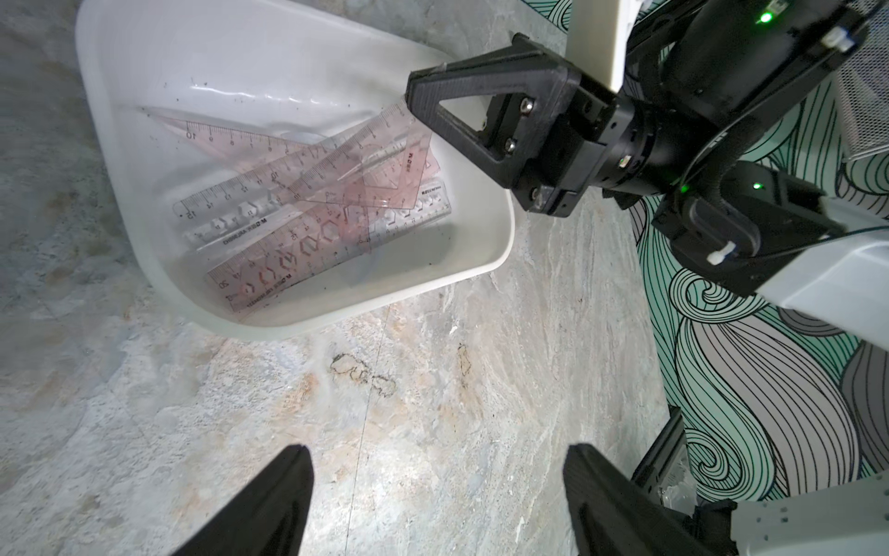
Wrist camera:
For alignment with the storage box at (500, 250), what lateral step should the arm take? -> Something like 5.1 centimeters right.
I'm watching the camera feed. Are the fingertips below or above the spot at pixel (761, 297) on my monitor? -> The fingertips appear below the spot at pixel (761, 297) in the image.
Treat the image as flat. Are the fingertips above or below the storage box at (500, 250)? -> In the image, the fingertips are below the storage box at (500, 250).
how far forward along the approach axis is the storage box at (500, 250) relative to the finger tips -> 18.0 centimeters from the fingertips.
